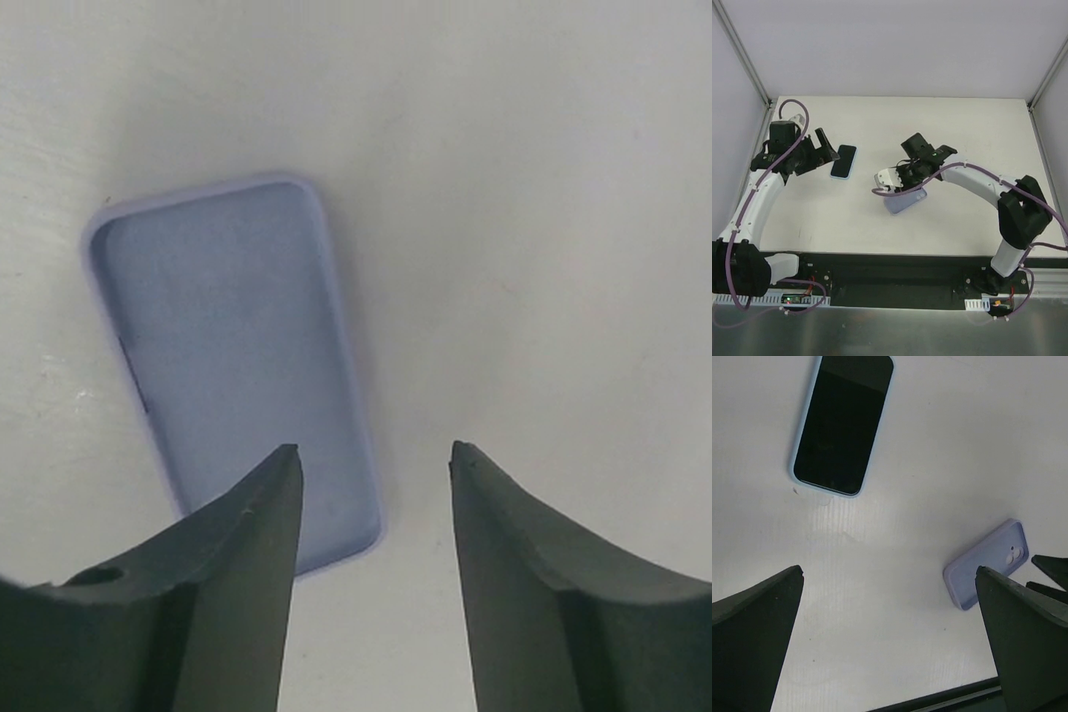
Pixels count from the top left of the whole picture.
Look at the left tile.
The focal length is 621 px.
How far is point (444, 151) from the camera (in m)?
0.214
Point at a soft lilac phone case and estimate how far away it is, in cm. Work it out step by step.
Location: (237, 357)
Endpoints: (141, 403), (352, 361)
Span in pixels = √((352 − 141)² + (403 − 361)²) = 215 px
True span ≈ 7.5 cm
Distance = focal length × true span ÷ span in pixels = 621 × 7.5 ÷ 215 = 21.7 cm
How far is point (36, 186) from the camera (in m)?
0.179
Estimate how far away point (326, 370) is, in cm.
22.7
